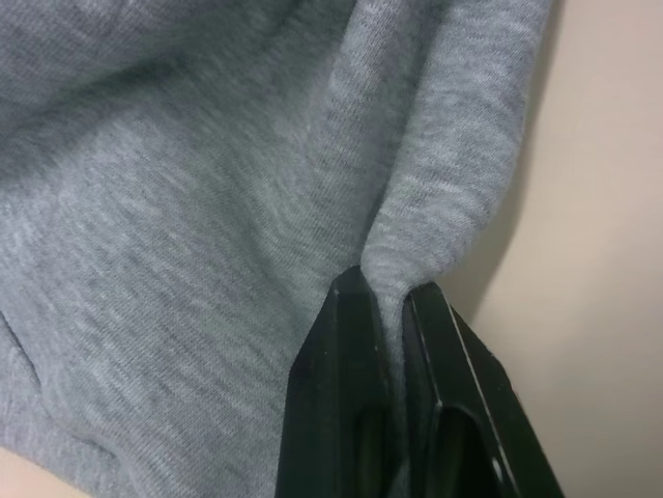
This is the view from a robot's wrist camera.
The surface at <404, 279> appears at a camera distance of 7.6 centimeters.
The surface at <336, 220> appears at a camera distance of 8.8 centimeters.
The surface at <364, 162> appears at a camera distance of 8.7 centimeters.
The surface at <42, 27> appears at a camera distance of 6.8 centimeters.
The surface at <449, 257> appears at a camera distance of 8.1 centimeters.
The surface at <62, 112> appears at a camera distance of 8.5 centimeters.
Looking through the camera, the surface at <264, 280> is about 8.9 centimeters away.
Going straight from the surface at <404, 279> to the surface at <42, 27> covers 7.6 centimeters.
